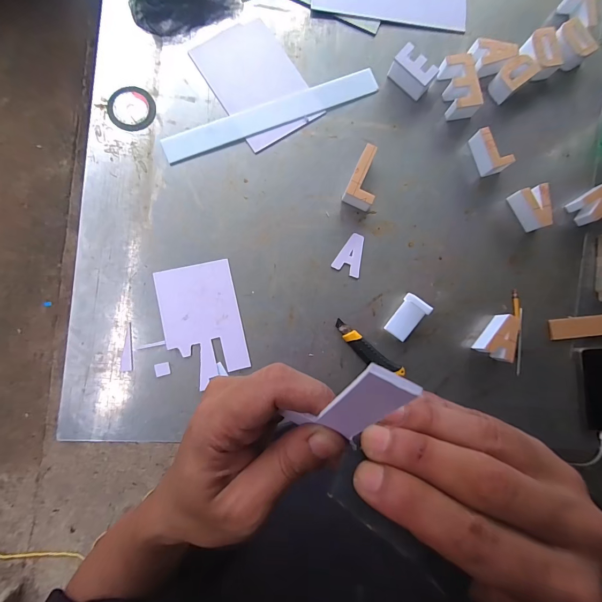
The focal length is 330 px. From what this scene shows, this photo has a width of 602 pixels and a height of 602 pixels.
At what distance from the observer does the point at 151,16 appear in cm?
65.0

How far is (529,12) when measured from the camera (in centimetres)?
75.0

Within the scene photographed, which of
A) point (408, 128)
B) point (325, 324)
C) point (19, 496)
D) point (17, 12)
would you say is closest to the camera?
point (325, 324)

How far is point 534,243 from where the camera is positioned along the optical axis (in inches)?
27.35

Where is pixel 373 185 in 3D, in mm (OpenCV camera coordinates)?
(150, -240, 675)

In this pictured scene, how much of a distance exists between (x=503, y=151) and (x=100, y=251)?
0.85m

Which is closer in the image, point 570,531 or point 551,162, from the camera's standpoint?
point 570,531

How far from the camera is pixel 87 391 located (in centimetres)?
58.5

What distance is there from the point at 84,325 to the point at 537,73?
3.471ft

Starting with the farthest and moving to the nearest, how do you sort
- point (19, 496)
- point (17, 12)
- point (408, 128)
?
1. point (17, 12)
2. point (19, 496)
3. point (408, 128)

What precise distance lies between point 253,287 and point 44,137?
1373 millimetres

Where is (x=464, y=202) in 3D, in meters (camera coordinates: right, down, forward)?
(0.350, -0.212, 0.700)

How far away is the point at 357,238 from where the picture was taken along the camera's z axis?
2.140 ft

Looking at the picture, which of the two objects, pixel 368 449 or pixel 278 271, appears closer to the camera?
pixel 368 449

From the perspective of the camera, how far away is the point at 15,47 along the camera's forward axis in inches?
57.33

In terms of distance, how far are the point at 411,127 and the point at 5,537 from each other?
198.5cm

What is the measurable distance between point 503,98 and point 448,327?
0.51 m

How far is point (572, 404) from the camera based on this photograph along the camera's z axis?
0.67 meters

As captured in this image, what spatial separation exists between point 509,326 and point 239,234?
0.55 m

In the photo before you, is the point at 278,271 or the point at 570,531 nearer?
the point at 570,531

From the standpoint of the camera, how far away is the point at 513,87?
679 millimetres

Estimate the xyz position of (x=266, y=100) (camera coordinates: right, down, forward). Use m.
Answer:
(-0.070, -0.406, 0.661)

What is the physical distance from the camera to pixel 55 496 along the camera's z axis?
1.30 m
